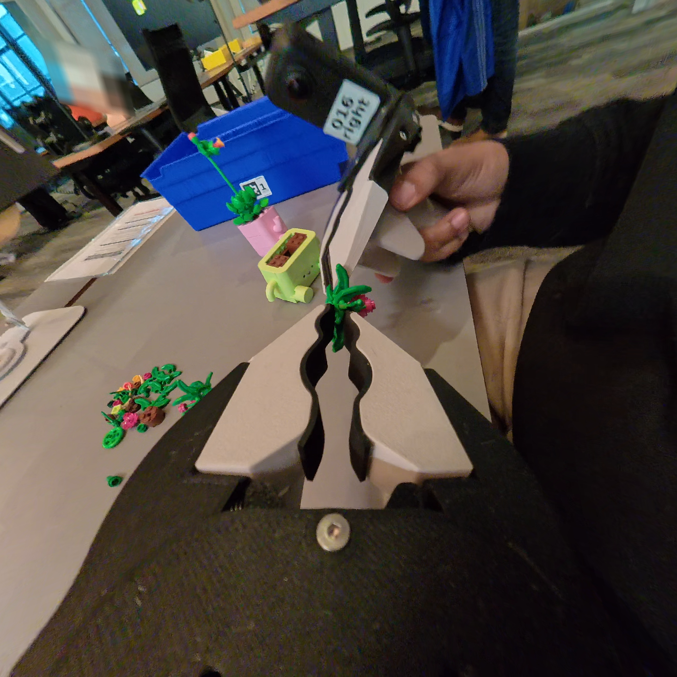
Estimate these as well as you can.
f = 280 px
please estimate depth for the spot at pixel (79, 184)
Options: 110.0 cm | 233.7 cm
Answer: 233.7 cm
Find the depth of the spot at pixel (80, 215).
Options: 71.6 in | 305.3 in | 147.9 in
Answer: 147.9 in
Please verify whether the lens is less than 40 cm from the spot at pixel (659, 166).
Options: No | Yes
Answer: Yes
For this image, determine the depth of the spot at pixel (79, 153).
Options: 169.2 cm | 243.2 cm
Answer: 169.2 cm
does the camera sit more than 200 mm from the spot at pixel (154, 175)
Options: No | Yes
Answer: Yes
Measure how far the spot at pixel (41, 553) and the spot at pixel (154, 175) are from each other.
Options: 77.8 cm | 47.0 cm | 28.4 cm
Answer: 47.0 cm
